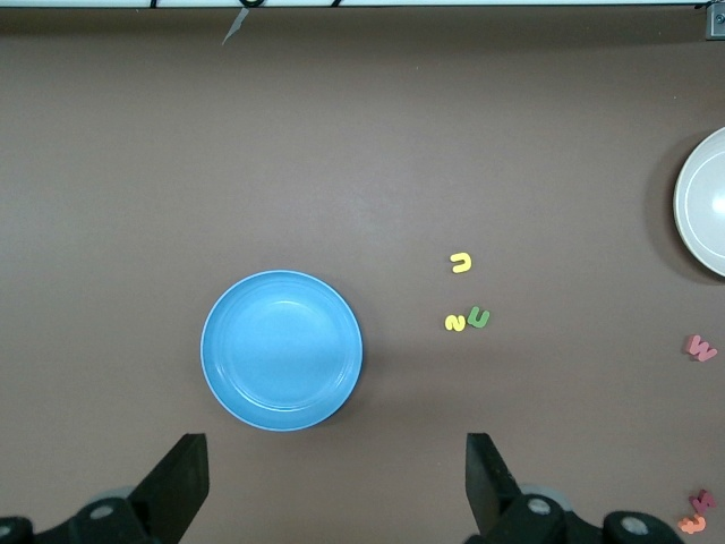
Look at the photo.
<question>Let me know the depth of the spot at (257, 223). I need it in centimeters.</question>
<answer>About 55.8 cm.</answer>
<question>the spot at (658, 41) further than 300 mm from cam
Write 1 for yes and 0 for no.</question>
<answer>1</answer>
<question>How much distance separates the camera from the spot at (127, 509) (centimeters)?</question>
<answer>About 10.5 cm.</answer>
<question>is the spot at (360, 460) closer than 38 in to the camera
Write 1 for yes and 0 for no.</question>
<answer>1</answer>
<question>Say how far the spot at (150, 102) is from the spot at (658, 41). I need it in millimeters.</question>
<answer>About 650 mm.</answer>
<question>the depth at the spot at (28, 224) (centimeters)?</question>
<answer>About 56.2 cm.</answer>
